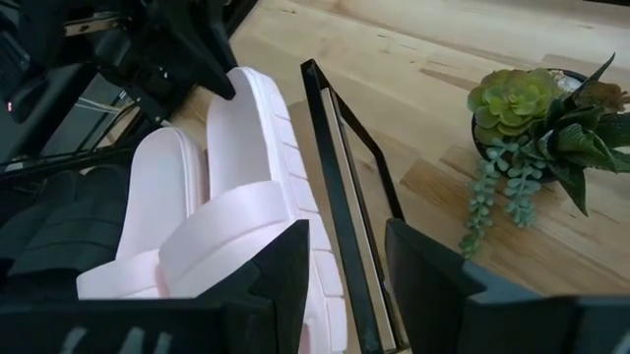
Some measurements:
To slide the strap-up pink slide at (191,239) away from the centre of the photo, which side of it should I push, left or right?
Answer:
Right.
If this picture were rotated 90 degrees clockwise, which of the black frame bar at (316,82) or the strap-up pink slide at (191,239) would be further left?
Answer:
The strap-up pink slide.
To swap the strap-up pink slide at (191,239) and the black frame bar at (316,82), which way should someone at the camera slide the strap-up pink slide at (191,239), right or left?
Answer:
Right.
